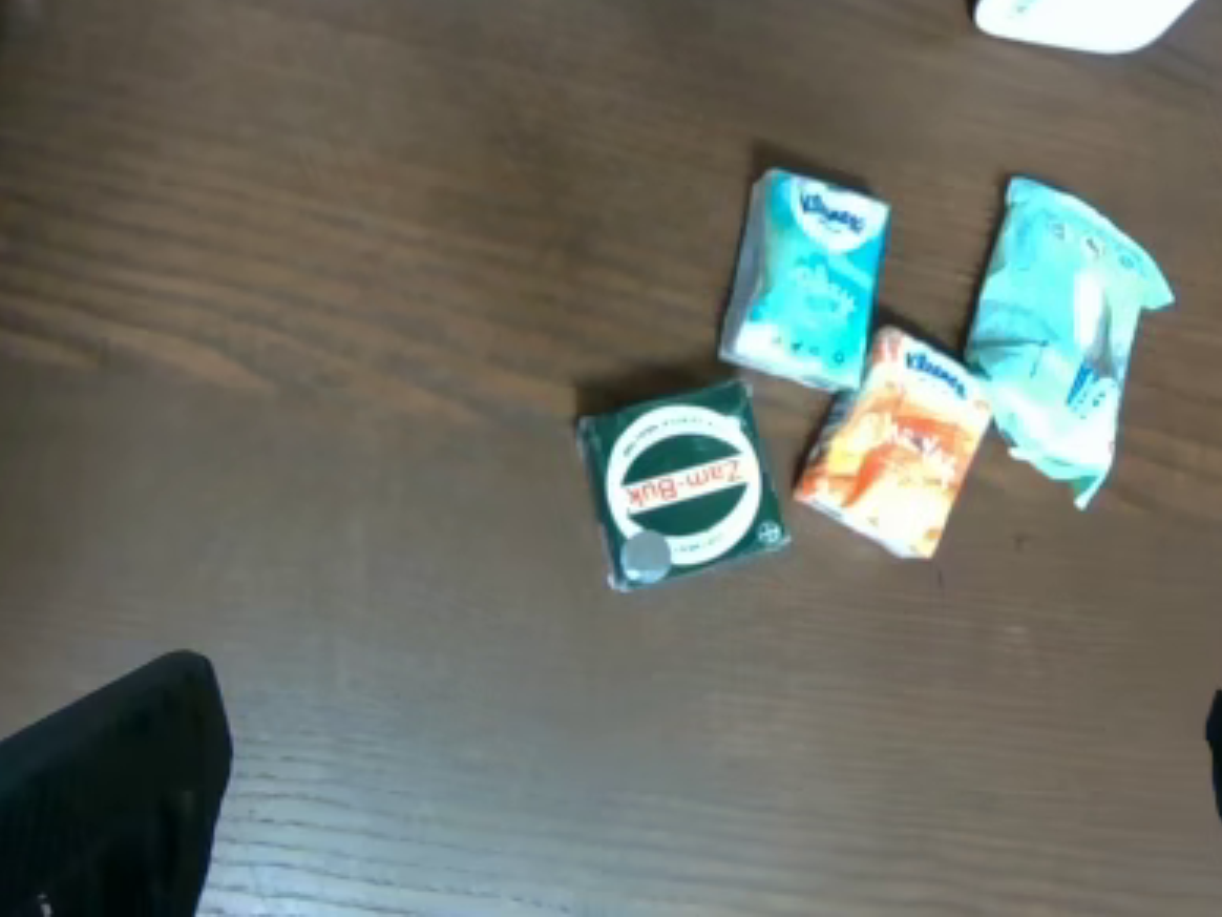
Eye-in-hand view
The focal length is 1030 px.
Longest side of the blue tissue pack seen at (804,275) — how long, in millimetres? That's around 77 mm.
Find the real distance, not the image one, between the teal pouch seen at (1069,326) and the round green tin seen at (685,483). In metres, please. Looks like 0.160 m.
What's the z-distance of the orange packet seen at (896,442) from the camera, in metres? That's 0.375 m.
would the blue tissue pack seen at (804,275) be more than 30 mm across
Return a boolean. true
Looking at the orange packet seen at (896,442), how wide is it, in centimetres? Maybe 5.5 cm.
